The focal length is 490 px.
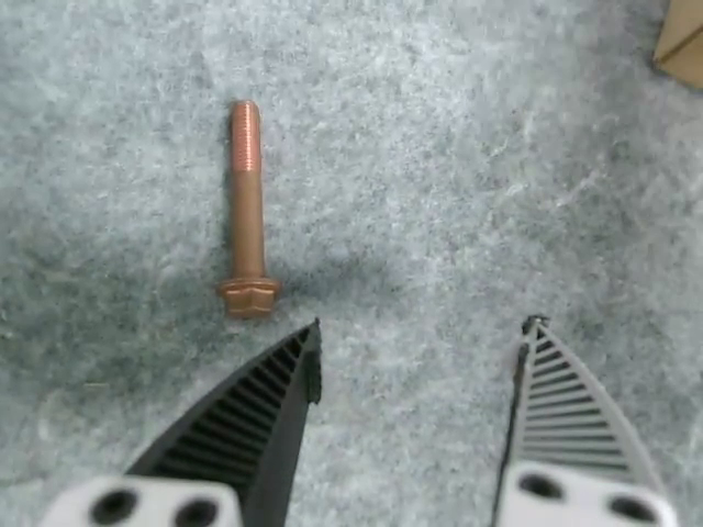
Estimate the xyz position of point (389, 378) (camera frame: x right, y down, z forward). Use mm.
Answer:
(13, 38, 164)

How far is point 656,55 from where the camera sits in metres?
0.208

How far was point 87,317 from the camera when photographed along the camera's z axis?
0.154m

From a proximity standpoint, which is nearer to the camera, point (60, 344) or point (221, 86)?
point (60, 344)

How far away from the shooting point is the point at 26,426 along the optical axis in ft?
0.473

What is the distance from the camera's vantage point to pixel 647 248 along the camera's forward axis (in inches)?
7.45

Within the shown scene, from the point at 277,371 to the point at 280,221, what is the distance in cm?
7.0

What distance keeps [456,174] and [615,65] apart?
9.0cm

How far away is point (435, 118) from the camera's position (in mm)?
189

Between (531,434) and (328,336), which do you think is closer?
(531,434)

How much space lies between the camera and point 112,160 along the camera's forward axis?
0.166 meters

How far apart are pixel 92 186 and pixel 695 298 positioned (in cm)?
22.0

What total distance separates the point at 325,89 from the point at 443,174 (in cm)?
5.4

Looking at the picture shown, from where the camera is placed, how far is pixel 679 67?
202 mm

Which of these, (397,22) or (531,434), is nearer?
(531,434)

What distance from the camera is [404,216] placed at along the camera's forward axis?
0.178 m

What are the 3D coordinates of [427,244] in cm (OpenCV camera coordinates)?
(2.7, -0.6, 17.7)

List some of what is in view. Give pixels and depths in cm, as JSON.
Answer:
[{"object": "copper bolt", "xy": [248, 209], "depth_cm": 16.3}, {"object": "box", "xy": [684, 43], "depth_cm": 19.2}]
